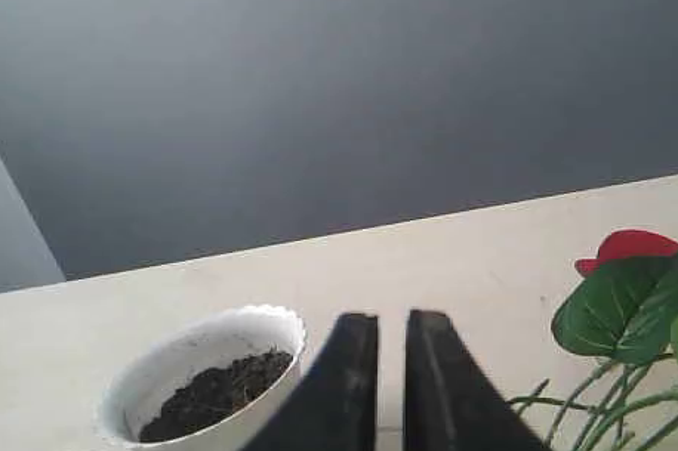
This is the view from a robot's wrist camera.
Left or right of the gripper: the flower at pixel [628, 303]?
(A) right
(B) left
A
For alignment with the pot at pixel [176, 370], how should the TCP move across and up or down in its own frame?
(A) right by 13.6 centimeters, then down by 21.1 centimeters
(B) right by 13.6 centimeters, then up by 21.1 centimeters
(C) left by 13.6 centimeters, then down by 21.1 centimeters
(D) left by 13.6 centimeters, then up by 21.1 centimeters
C
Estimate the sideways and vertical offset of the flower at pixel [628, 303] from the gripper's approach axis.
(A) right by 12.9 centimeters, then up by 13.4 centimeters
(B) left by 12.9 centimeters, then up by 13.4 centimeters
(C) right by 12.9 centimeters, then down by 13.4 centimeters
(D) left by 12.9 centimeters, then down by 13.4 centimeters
C
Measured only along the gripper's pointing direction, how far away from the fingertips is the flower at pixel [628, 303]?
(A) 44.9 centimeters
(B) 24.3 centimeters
B
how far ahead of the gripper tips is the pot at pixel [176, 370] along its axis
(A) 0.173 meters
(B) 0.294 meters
B
